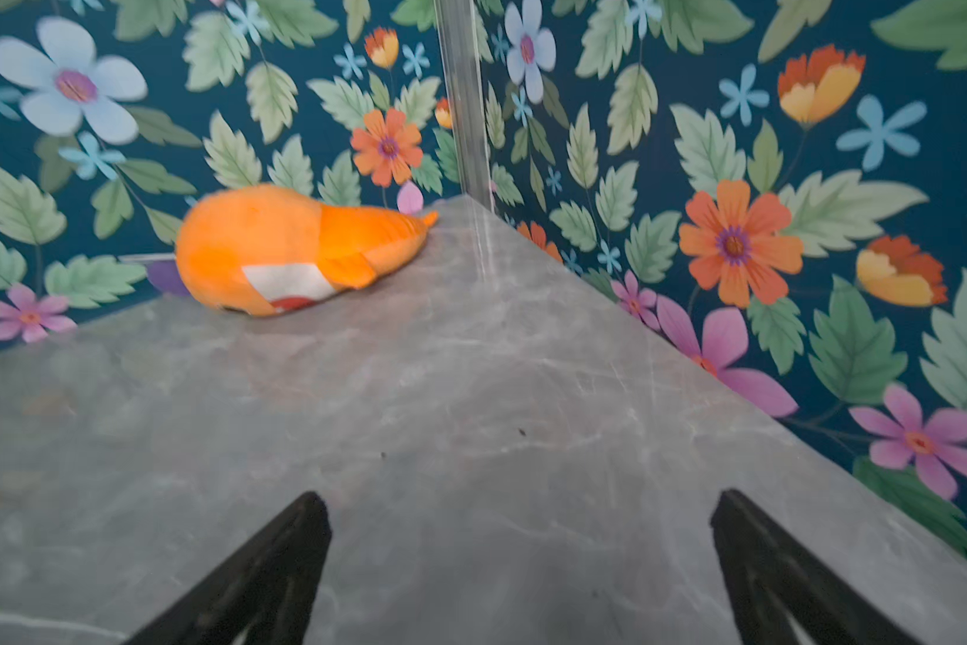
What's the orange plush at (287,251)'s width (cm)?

9.0 centimetres.

